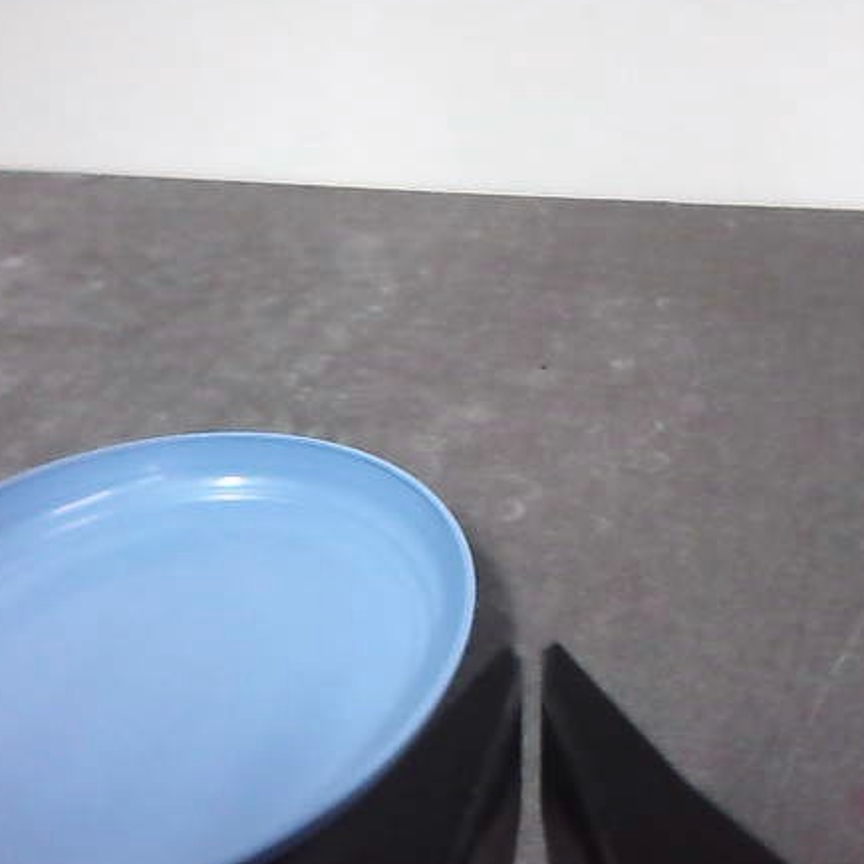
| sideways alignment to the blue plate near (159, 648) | 5 inches to the left |
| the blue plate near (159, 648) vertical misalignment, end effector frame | 4 inches down |
